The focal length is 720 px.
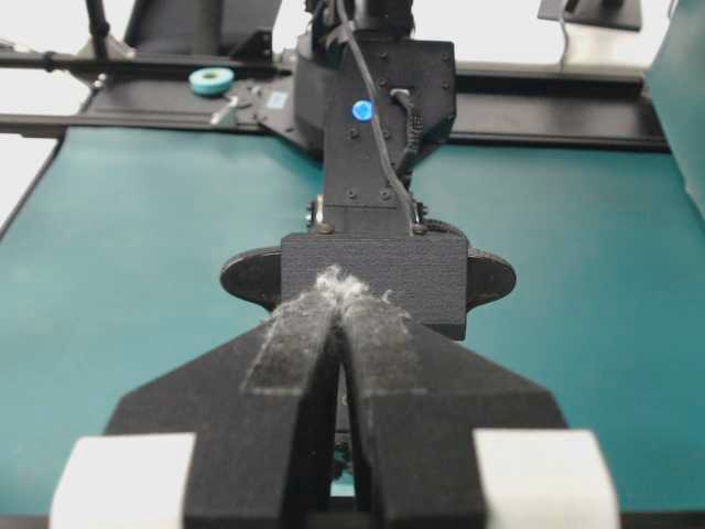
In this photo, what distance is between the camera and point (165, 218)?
1.808 ft

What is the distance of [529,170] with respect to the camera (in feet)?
2.037

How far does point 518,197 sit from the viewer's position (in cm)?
58.7

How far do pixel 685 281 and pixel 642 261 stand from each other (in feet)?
0.107

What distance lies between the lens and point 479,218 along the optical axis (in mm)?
564

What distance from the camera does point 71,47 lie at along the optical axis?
0.756 metres

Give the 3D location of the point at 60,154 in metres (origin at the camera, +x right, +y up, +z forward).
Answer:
(-0.247, 0.103, 0.614)

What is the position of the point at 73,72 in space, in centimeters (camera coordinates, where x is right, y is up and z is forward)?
(-27.7, 20.4, 72.0)

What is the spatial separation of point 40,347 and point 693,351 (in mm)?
415

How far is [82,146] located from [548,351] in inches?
16.94

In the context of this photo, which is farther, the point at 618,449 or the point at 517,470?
the point at 618,449

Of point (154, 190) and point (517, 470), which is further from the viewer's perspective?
point (154, 190)

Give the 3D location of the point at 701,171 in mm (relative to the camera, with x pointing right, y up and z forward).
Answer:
(281, 82, 570)

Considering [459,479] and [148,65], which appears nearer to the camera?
[459,479]

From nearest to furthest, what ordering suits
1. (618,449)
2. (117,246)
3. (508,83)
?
(618,449) → (117,246) → (508,83)

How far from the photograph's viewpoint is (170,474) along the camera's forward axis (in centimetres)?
7.9

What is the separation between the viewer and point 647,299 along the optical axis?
0.497 meters

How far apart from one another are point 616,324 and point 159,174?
37.5 centimetres

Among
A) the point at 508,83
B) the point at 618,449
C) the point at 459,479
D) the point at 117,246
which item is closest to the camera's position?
the point at 459,479

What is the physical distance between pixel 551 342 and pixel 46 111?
49.6cm

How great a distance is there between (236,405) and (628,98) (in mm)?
718

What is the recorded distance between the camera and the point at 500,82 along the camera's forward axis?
714 mm

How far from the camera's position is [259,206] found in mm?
566
